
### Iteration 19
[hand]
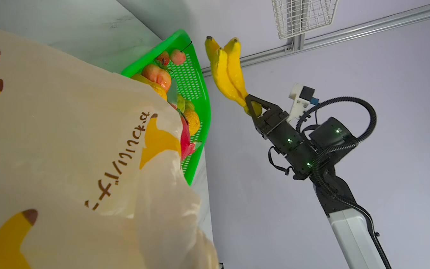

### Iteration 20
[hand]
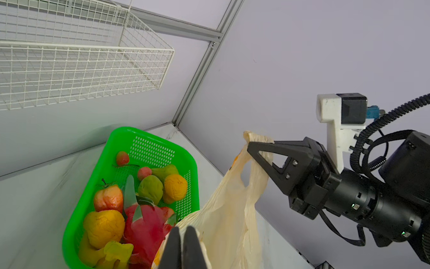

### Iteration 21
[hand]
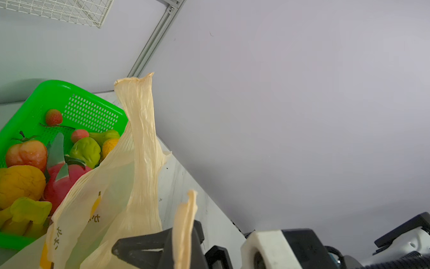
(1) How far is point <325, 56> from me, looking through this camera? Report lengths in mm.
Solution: 653 mm
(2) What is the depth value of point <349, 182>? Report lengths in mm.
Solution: 722 mm
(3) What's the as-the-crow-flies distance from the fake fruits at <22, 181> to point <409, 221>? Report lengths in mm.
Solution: 582 mm
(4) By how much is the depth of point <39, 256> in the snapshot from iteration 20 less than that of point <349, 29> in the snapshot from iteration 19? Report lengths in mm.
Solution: 395 mm
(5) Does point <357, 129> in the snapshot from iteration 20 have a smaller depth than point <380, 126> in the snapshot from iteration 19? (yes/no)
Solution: Yes
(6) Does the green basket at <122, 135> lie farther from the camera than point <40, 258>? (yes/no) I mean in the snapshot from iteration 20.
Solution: Yes
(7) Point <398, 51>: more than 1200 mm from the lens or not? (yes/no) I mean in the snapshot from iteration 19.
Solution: No
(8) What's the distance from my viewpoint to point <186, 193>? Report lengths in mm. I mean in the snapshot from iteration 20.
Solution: 594 mm
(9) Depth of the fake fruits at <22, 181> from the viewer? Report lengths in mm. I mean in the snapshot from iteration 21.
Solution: 282 mm
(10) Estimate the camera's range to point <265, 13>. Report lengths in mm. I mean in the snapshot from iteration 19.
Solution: 626 mm
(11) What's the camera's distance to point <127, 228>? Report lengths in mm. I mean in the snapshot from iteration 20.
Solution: 410 mm
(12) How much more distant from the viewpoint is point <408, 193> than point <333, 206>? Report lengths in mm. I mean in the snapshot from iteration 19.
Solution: 267 mm
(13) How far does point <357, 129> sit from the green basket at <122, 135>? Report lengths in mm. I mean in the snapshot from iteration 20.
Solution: 530 mm
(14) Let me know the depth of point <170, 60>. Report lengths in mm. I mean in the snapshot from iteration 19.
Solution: 551 mm
